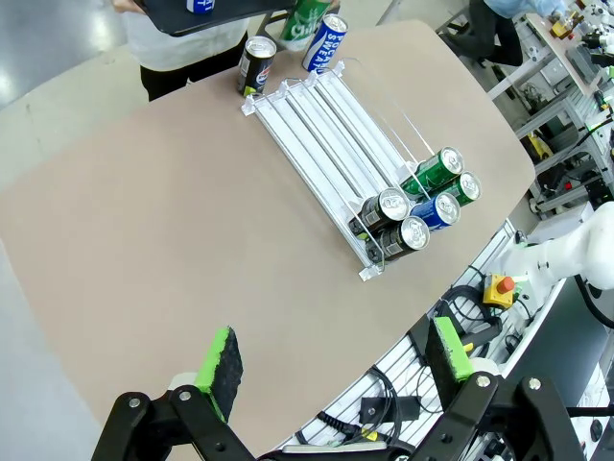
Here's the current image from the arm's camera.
Operator: Measure the spot at pixel 174,236 to the spot at pixel 257,253, straight line. (Unit: cm)
Robot: Approx. 13.3 centimeters
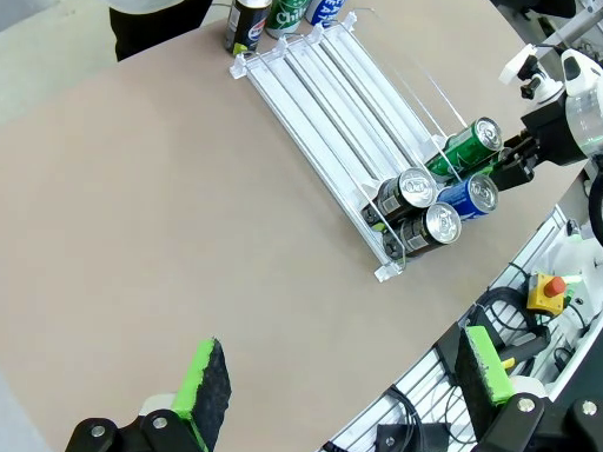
Operator: Measure the spot at pixel 100,199 to the spot at pixel 326,158, straight line. (Unit: cm)
Robot: Approx. 31.5 centimeters
